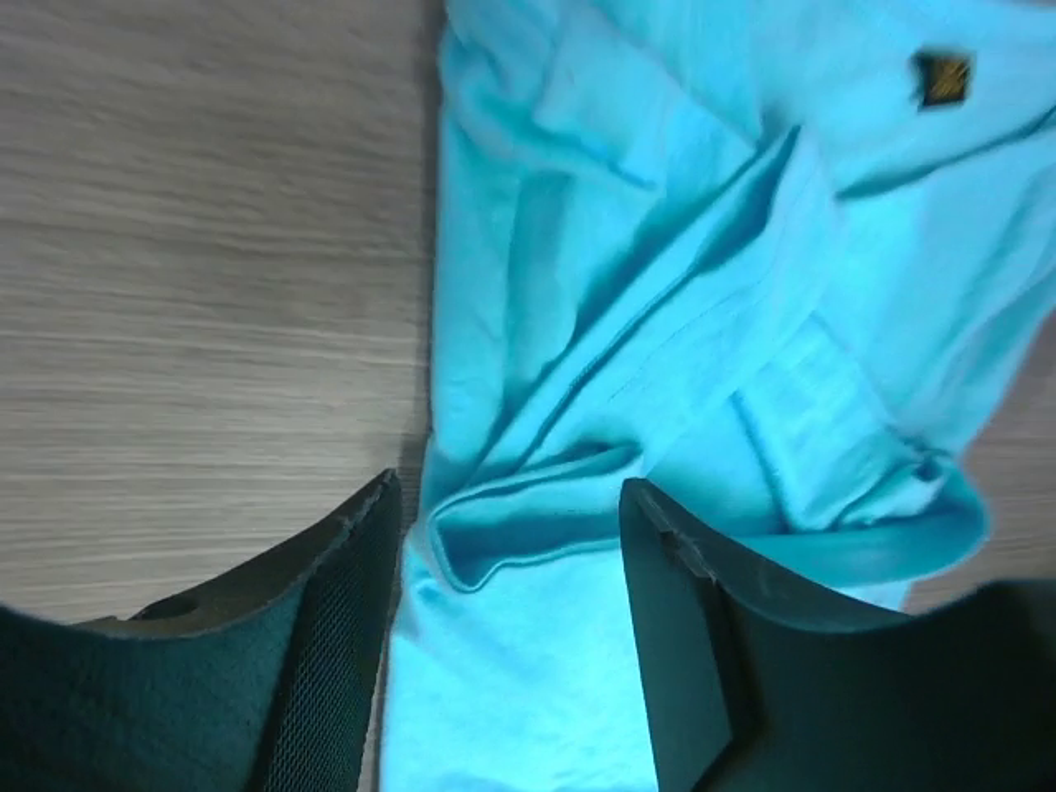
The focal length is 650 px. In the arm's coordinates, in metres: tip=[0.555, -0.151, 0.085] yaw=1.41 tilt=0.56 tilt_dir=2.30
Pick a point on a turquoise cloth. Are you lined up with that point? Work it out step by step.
Turquoise cloth: at (749, 281)
Where the gripper would land: (450, 387)
Offset right in the picture: about 0.097 m
Offset up in the picture: about 0.026 m
Picture right, in the arm's axes = (cos(yaw), sin(yaw)) = (cos(1.41), sin(1.41)) = (0.160, 0.987)
Picture up, in the arm's axes = (-sin(yaw), cos(yaw)) = (-0.987, 0.160)
Move = offset right * picture right + offset up * picture up = 0.097 * (0.160, 0.987) + 0.026 * (-0.987, 0.160) = (-0.010, 0.100) m
Goal = tip + move = (0.555, -0.151) + (-0.010, 0.100) = (0.545, -0.051) m
Distance to move = sqrt((-0.010)^2 + 0.100^2) = 0.100 m
Lined up (within 0.02 m)? 0.100 >= 0.02, so no
